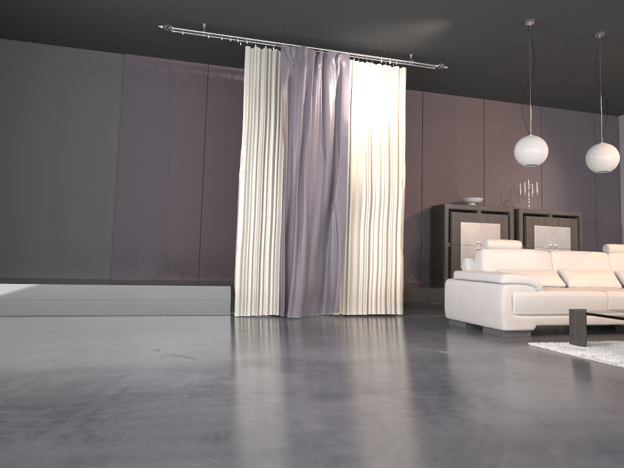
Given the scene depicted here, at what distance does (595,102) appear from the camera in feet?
26.1

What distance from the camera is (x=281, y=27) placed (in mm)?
5620

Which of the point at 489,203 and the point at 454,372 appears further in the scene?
the point at 489,203

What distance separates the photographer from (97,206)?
629cm

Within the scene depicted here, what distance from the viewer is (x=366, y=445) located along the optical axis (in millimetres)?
1826

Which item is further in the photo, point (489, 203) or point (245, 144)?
point (489, 203)

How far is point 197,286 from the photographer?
5.55 m

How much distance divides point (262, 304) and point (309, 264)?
25.2 inches

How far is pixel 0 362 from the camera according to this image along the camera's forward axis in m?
2.97

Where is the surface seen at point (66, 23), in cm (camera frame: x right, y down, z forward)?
(-259, -193, 568)

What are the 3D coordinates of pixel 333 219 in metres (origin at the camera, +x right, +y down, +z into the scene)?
(0.23, 0.13, 5.75)

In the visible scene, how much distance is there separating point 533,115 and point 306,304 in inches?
192

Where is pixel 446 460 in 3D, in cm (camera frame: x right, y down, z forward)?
(43, 80, 171)

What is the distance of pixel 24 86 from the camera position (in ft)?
20.2

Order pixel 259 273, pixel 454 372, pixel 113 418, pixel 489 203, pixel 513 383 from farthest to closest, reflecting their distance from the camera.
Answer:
pixel 489 203
pixel 259 273
pixel 454 372
pixel 513 383
pixel 113 418

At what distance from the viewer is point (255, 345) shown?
3.79 meters

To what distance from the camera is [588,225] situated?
327 inches

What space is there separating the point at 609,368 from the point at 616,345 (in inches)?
38.9

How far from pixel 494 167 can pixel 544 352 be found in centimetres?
449

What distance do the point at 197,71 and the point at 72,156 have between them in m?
1.80

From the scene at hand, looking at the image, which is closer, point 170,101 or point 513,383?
point 513,383

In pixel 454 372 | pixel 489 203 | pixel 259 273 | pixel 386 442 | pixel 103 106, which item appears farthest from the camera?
pixel 489 203

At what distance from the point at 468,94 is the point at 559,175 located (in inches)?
76.8
